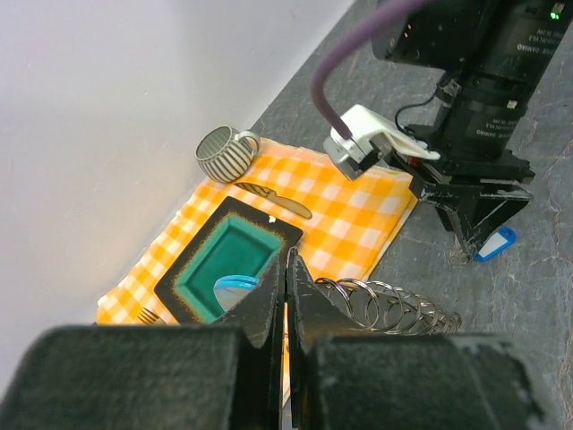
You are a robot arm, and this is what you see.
* **spatial distance the spot at pixel x=550, y=248 to the spot at pixel x=128, y=294 (meters):** 0.65
* **camera depth of the spot at pixel x=542, y=202 (meters):** 0.36
* **camera depth of the spot at pixel x=166, y=244 (meters):** 0.68
* **the spot at pixel x=161, y=140 distance from viewpoint (meters):** 0.69
